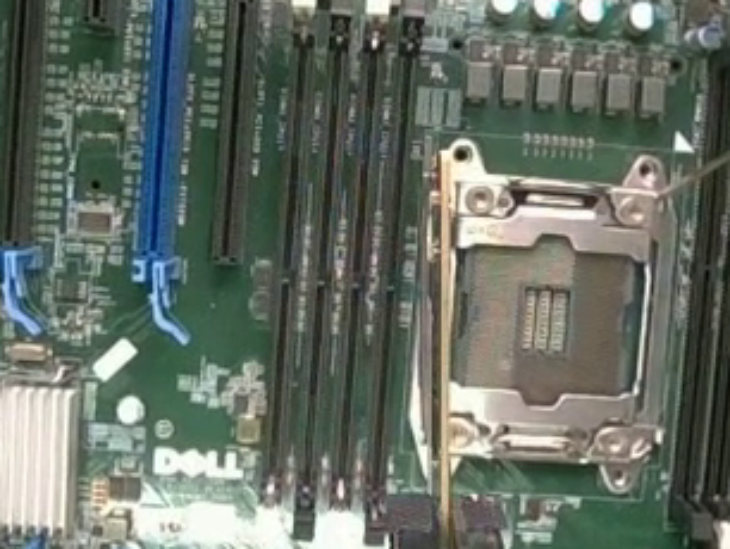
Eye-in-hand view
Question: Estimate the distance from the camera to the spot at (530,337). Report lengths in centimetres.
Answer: 28.1 centimetres

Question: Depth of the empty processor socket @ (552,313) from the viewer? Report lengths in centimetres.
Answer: 28.1 centimetres

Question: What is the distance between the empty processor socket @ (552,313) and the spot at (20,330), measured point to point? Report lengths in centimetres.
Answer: 15.8 centimetres

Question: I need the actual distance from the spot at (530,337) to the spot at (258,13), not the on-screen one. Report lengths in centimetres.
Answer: 12.4 centimetres

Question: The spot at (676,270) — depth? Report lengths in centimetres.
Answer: 28.3 centimetres

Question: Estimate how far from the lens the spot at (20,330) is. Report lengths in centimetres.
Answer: 27.9 centimetres

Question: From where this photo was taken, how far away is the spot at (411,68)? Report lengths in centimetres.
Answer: 27.4 centimetres

